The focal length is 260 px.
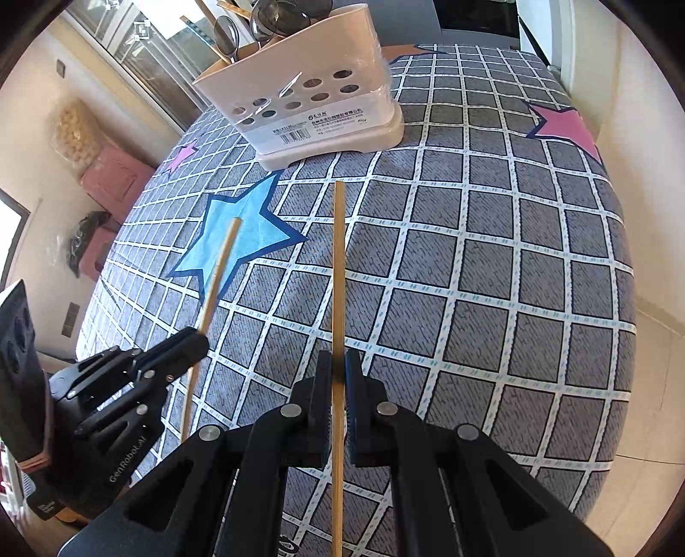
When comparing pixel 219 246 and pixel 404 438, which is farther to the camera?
pixel 219 246

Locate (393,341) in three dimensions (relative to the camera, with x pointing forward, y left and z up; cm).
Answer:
(14.7, -3.3, -2.8)

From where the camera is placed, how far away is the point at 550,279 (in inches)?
4.78

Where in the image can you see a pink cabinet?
(115,175)

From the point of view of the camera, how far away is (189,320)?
21.7cm

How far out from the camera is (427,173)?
0.182 m

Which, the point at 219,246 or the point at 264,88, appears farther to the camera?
the point at 219,246

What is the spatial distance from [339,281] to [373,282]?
0.044 meters

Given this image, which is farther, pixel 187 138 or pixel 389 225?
pixel 187 138

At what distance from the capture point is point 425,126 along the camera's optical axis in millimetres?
202

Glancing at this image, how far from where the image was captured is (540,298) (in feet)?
0.397

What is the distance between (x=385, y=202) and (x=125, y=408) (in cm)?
21.5

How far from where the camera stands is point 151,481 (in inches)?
1.61

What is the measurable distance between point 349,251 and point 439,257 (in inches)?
2.36

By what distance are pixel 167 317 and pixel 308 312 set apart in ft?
0.553

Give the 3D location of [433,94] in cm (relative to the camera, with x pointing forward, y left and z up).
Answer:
(21.9, -11.1, 22.4)

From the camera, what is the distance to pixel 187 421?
16.7 cm

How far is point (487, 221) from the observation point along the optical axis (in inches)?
5.94
